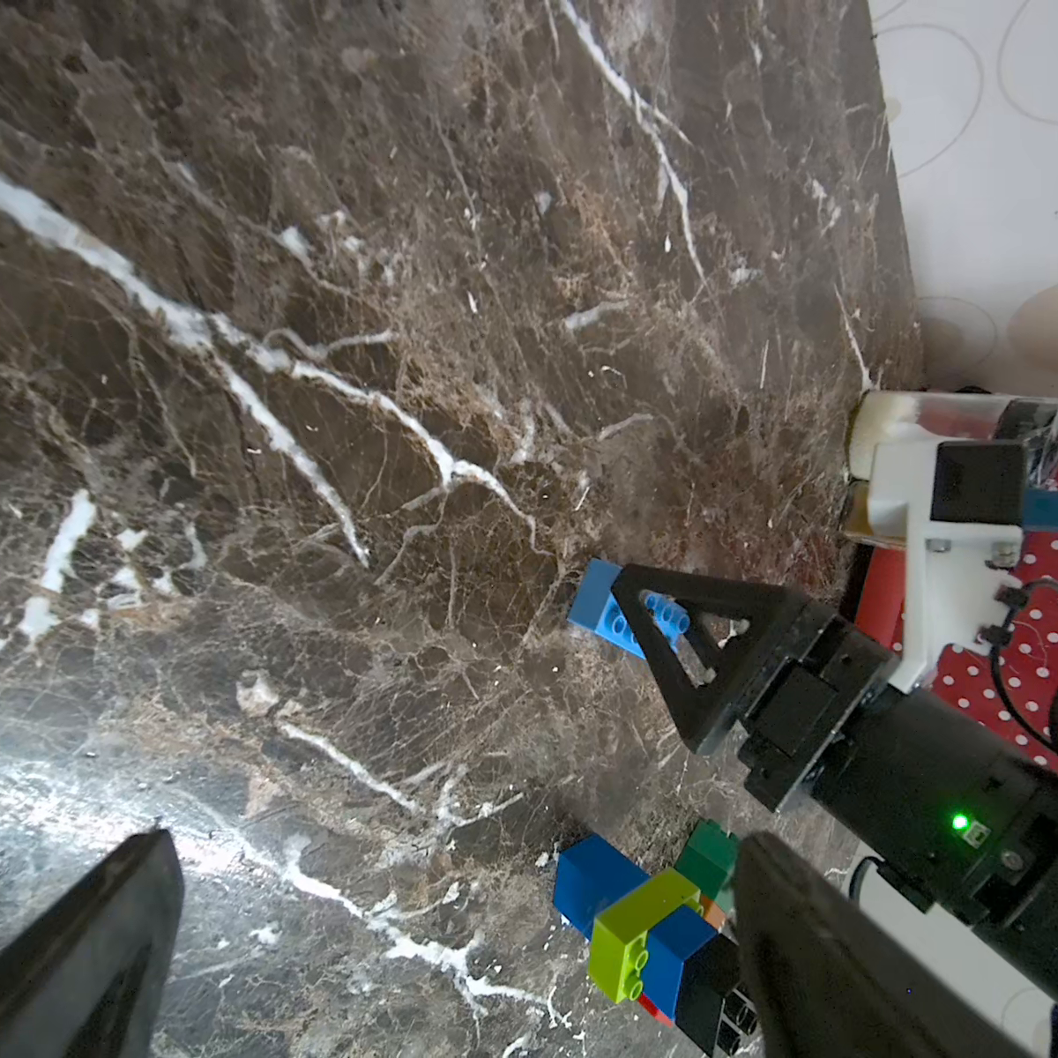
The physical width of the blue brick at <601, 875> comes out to 4.4 centimeters.
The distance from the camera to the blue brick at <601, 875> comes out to 31.7 centimeters.
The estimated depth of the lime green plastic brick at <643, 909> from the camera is 29.5 centimeters.
